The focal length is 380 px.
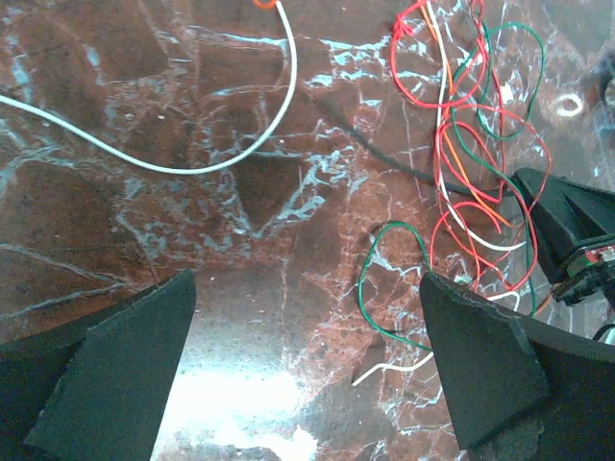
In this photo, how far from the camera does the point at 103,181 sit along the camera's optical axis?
14.8 centimetres

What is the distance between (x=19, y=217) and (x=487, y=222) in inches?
11.08

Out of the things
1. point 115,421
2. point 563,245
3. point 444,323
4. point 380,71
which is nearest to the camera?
point 115,421

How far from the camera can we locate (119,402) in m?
0.09

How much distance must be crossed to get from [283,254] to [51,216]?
0.10 m

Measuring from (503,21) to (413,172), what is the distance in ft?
0.50

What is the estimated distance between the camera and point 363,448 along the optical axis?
0.23m

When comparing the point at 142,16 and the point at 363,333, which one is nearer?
the point at 142,16

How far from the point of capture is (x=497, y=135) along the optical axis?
285 millimetres

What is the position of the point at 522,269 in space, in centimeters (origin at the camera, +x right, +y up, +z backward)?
(17.8, -3.2, -31.2)

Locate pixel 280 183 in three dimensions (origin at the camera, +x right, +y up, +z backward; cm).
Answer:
(-1.4, 2.4, -18.9)

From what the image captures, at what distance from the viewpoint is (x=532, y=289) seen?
1.056 feet

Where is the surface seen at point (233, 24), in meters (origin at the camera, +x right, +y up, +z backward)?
(-0.035, 0.096, -0.173)

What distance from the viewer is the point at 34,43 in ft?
0.44

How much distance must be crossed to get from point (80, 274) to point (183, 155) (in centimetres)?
6.3

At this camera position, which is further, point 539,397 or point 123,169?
point 123,169

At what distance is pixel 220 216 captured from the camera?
0.17 m

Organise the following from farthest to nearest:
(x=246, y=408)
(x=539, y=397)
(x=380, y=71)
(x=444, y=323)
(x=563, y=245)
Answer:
(x=563, y=245), (x=380, y=71), (x=246, y=408), (x=444, y=323), (x=539, y=397)

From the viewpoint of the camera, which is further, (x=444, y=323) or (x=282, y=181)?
(x=282, y=181)

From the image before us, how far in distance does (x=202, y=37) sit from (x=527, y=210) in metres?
0.25

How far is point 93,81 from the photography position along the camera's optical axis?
0.14m

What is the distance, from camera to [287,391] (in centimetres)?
19.7

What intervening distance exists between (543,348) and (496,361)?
0.02 m
